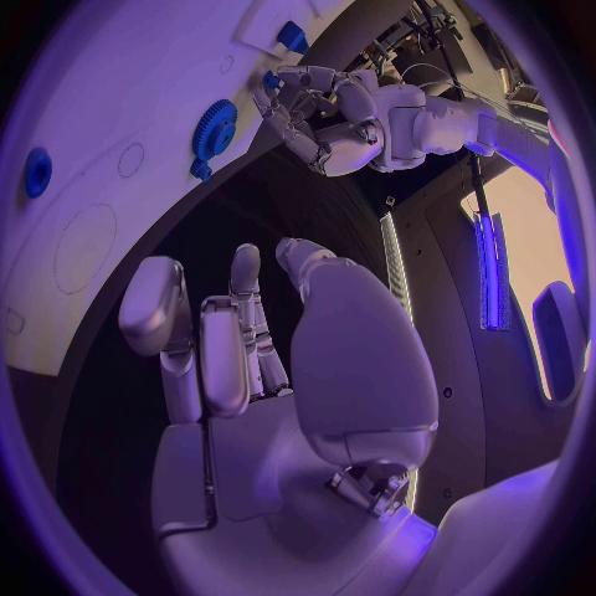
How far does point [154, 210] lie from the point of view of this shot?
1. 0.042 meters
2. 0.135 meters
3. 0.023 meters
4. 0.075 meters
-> 2
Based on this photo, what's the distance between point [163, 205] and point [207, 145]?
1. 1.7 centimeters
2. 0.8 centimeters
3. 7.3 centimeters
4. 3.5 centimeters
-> 3
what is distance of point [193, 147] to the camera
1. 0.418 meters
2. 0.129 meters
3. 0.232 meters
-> 2
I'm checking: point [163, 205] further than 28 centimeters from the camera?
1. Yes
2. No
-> 2
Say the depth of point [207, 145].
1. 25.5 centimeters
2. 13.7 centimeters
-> 2
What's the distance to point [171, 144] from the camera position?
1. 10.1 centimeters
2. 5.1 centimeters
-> 1
